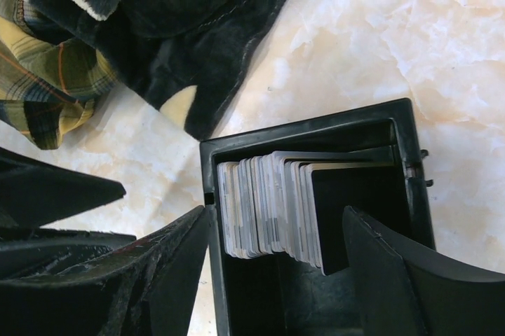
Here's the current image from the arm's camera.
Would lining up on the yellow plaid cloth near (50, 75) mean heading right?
Nope

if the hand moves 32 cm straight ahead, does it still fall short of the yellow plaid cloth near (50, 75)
Nope

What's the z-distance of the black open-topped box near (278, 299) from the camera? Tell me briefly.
22.8 cm, roughly.

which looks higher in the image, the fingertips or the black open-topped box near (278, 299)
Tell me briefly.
In the image, the fingertips appear higher than the black open-topped box near (278, 299).

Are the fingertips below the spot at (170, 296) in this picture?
Nope.

